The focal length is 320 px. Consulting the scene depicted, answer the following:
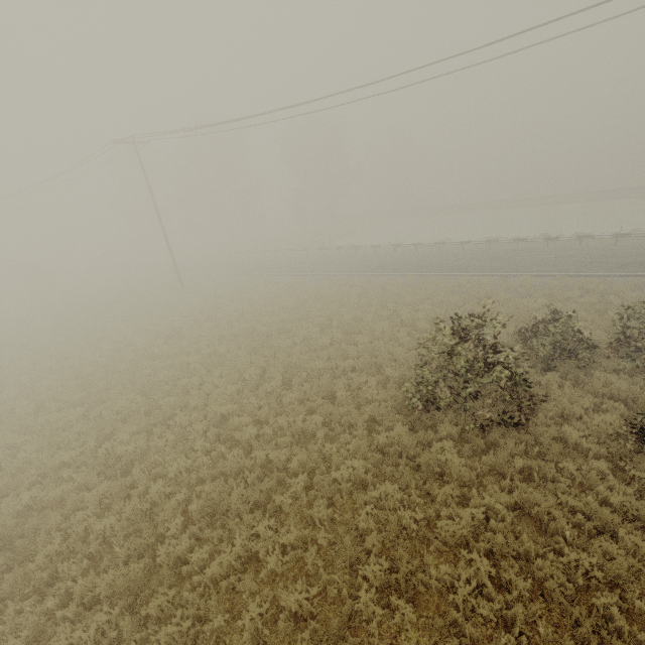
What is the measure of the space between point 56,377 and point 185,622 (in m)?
14.2

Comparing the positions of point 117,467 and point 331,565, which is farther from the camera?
point 117,467

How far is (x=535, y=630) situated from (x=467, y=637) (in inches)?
42.7

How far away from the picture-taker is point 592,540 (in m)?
5.82

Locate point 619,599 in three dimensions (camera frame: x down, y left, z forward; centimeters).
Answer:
(458, -491, 534)

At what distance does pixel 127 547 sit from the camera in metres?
7.21

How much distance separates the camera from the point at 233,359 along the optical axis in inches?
589

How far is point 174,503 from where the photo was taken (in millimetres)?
7887

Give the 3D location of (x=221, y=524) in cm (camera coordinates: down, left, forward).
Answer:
(471, 236, 751)

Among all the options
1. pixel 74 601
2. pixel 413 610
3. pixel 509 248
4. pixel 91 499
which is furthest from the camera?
pixel 509 248

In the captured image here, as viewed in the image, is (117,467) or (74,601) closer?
(74,601)

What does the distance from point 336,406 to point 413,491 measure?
343 centimetres

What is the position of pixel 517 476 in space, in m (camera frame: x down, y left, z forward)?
(3.57, -4.53, 7.48)

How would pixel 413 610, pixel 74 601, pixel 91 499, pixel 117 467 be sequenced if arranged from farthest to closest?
pixel 117 467 > pixel 91 499 > pixel 74 601 > pixel 413 610

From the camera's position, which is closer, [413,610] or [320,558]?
[413,610]

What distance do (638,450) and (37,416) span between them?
19.0 metres

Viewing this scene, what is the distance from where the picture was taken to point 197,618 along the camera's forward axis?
590 cm

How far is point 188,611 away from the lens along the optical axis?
19.1 ft
